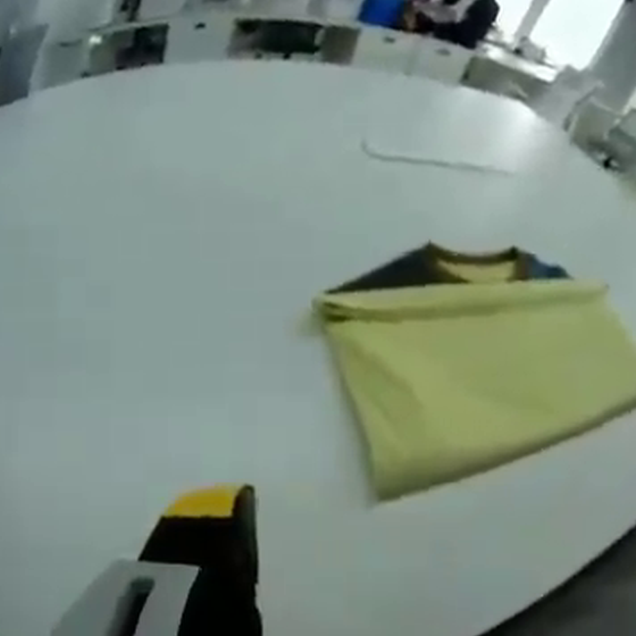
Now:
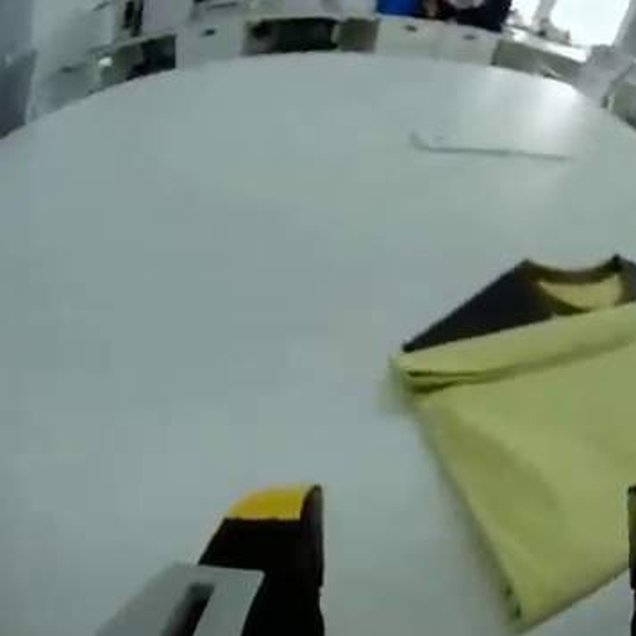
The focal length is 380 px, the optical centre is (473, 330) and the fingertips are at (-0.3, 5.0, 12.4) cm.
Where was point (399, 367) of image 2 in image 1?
[318, 301]
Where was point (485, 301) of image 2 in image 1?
[390, 268]
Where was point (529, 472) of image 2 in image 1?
[409, 393]
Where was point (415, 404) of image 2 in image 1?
[327, 329]
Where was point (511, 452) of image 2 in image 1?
[397, 377]
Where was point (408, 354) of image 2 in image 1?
[326, 295]
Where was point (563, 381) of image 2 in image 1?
[442, 328]
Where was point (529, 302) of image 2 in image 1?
[427, 273]
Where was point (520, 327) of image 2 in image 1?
[413, 287]
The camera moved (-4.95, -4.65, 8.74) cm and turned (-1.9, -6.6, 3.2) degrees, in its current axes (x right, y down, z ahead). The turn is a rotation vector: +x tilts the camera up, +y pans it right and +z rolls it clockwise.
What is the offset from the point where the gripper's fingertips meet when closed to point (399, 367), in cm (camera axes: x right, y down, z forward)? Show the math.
Match in image 1: (318, 301)
Lens distortion: small
Corrected for the turn = (318, 301) rotated by (1.9, 6.6, -3.2) degrees = (365, 297)
Shift in y = 297 - 367 = -70 px
Pixels from centre = 297 - 330 = -33 px
Depth = (focal length · move down - pixels from centre · move ahead) / shift = (380 · (-4.65) - (-33) · 8.74) / (-70) = (-1767 - (-288.42)) / (-70) = -1478.58 / (-70) = 21.1 cm
Right of the camera = (x - centre x) · depth / focal length = (399 - 473) · 21.1 / 380 = -4.1 cm
Down from the camera = (y - centre y) · depth / focal length = (367 - 330) · 21.1 / 380 = 2.1 cm
From the fingertips = (right, down, depth) - fingertips = (-4.1, 2.1, 21.1) - (-0.3, 5.0, 12.4) = (-3.8, -2.9, 8.7) cm
Between the fingers? no
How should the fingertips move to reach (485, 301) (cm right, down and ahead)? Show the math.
Match in image 1: (390, 268)
Lens distortion: small
Corrected for the turn = (390, 268) rotated by (1.9, 6.6, -3.2) degrees = (431, 260)
Shift in x = 431 - 485 = -54 px
Pixels from centre = 431 - 473 = -42 px
Depth = (focal length · move right - pixels from centre · move ahead) / shift = (380 · (-4.95) - (-42) · 8.74) / (-54) = (-1881 - (-367.08)) / (-54) = -1513.92 / (-54) = 28.0 cm
Right of the camera = (x - centre x) · depth / focal length = (485 - 473) · 28.0 / 380 = 0.9 cm
Down from the camera = (y - centre y) · depth / focal length = (301 - 330) · 28.0 / 380 = -2.1 cm
From the fingertips = (right, down, depth) - fingertips = (0.9, -2.1, 28.0) - (-0.3, 5.0, 12.4) = (1.2, -7.1, 15.6) cm
Between the fingers? no
